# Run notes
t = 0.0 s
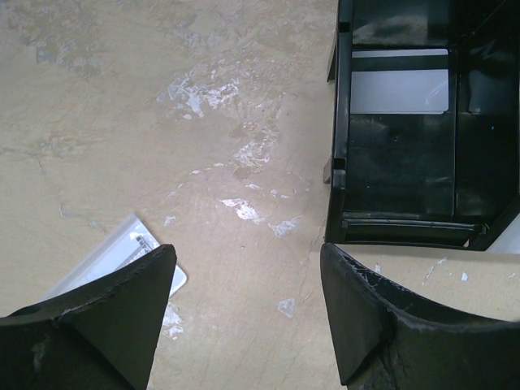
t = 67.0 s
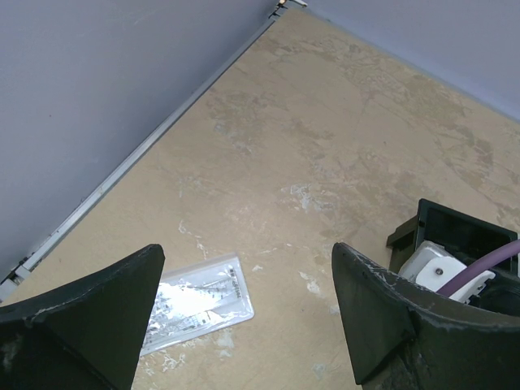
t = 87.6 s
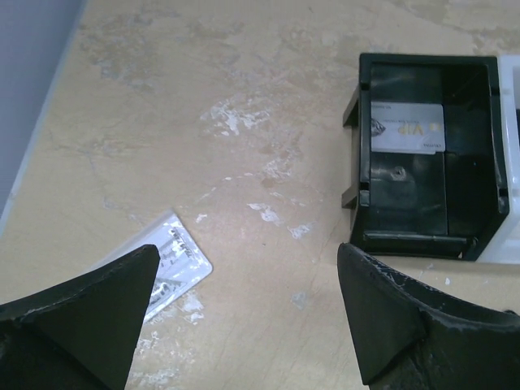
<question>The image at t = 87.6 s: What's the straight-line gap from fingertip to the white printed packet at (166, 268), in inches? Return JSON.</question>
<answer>{"estimate_in": 8.2}</answer>
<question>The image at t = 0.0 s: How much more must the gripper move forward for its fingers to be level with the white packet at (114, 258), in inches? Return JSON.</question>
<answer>{"estimate_in": 3.0}</answer>
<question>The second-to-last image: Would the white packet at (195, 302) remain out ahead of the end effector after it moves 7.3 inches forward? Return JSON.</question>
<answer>{"estimate": false}</answer>
